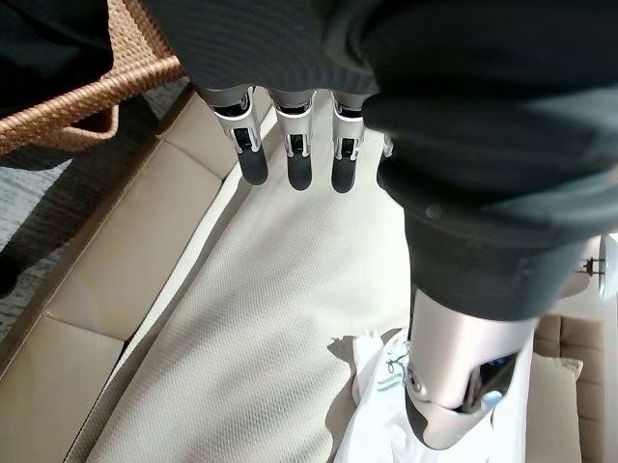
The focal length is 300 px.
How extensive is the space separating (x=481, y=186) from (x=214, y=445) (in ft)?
1.057

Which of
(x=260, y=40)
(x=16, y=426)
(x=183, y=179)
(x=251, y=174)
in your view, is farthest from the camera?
(x=183, y=179)

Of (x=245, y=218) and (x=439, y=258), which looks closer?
(x=439, y=258)

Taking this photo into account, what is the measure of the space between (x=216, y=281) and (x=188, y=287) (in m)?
0.043

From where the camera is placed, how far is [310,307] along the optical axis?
1.077 ft

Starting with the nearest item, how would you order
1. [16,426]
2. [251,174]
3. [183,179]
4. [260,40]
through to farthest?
[260,40] < [251,174] < [16,426] < [183,179]

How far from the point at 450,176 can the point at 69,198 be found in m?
0.621

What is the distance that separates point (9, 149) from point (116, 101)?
0.120 metres

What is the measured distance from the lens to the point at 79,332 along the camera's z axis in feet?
1.049

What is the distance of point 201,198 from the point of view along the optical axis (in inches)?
16.06

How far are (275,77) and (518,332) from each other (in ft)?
0.295

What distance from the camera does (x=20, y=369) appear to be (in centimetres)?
29.7

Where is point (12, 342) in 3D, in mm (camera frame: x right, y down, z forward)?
(-321, 96, 315)

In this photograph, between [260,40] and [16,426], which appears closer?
[260,40]

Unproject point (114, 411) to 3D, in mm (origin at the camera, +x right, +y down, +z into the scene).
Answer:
(-205, 161, 306)

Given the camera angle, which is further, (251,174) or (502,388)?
(251,174)

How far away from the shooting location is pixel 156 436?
286 mm

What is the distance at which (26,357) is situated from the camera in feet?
0.987

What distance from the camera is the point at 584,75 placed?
0.043m

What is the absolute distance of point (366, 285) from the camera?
361mm

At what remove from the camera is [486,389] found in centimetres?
8.5

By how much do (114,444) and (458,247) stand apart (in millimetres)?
361

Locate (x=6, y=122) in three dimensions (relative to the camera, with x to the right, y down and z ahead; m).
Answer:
(-0.278, -0.115, 0.266)
